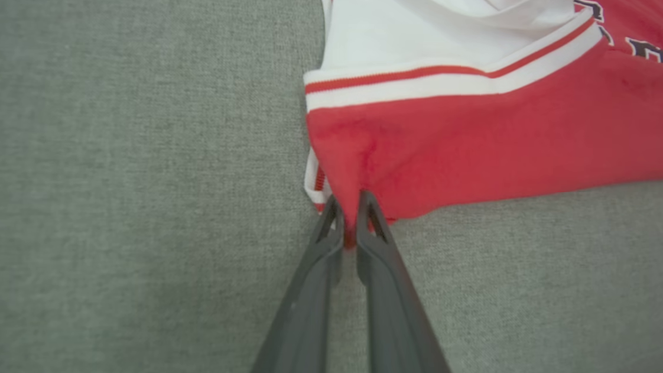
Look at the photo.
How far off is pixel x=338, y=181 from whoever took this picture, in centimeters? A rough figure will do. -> 10 cm
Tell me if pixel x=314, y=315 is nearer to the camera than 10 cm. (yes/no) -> yes
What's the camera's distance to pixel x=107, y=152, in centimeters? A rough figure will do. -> 9 cm
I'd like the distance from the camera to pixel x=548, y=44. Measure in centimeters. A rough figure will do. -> 13 cm
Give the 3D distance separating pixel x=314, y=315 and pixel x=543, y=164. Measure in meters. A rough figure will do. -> 0.13 m
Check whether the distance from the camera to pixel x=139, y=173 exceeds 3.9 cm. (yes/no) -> yes
